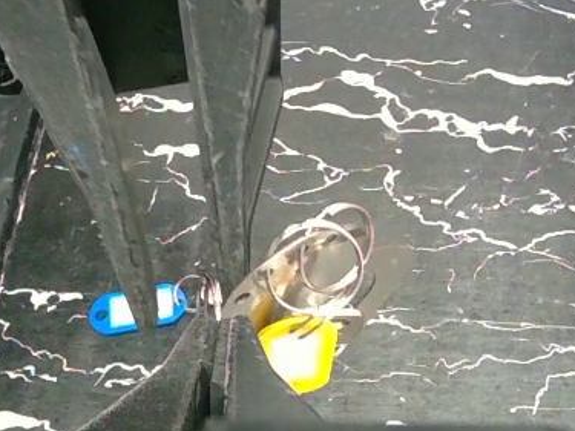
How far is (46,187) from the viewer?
14.48 inches

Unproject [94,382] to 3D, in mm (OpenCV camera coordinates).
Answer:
(-93, 80, 311)

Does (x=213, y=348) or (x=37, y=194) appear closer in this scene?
(x=213, y=348)

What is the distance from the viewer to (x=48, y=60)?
13.8cm

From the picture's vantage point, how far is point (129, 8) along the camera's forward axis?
6.15 inches

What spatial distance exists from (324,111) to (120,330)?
0.574ft

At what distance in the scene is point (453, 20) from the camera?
1.444 ft

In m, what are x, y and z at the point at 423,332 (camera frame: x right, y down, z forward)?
(0.067, 0.058, 0.329)

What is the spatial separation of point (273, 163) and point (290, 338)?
22.8cm

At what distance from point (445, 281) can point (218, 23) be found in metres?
0.234

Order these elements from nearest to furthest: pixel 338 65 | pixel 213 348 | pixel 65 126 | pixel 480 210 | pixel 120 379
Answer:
1. pixel 213 348
2. pixel 65 126
3. pixel 120 379
4. pixel 480 210
5. pixel 338 65

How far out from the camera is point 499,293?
0.340 metres

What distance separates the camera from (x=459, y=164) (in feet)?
1.250

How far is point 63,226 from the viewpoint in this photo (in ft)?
1.166

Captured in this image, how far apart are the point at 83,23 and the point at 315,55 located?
0.288 metres

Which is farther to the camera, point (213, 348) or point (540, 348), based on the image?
point (540, 348)

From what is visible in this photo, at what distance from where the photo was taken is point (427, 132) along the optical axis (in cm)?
39.3

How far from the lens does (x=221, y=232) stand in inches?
6.19

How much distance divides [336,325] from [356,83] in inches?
10.85

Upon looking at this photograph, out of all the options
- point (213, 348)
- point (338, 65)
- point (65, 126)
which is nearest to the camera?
point (213, 348)

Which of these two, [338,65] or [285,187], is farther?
[338,65]

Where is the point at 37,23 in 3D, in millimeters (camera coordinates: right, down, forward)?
(-51, -39, 135)

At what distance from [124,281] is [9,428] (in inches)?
7.31
